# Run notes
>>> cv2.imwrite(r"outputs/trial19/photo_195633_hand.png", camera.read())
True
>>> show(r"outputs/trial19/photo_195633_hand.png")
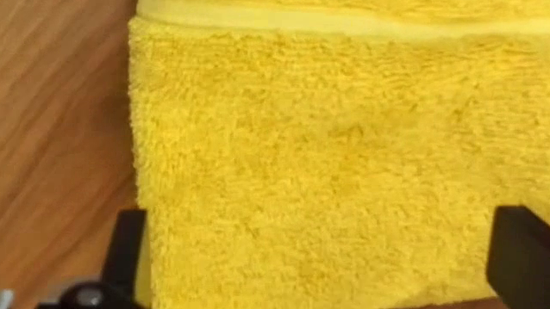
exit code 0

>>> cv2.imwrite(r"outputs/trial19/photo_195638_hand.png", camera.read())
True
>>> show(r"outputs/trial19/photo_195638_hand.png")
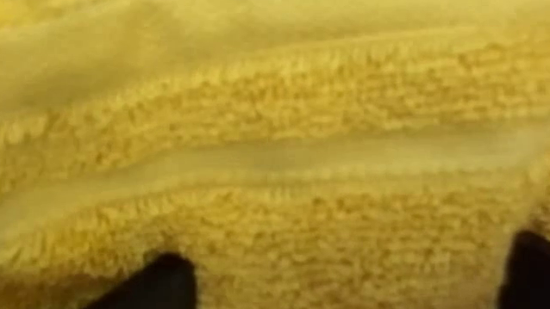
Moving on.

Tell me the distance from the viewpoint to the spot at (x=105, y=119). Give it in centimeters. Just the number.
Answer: 13.1
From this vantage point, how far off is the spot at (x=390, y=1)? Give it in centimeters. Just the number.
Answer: 13.3
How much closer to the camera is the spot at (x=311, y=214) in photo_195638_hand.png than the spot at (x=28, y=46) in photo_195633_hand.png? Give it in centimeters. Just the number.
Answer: 9.7
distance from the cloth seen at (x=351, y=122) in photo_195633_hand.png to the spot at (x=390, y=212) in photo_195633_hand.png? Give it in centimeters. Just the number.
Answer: 4.3
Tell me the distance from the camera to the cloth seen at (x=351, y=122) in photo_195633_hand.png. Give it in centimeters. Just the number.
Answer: 24.8
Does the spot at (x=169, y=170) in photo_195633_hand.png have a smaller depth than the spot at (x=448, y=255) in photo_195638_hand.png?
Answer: No
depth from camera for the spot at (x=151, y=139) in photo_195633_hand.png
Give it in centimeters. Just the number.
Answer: 22.8
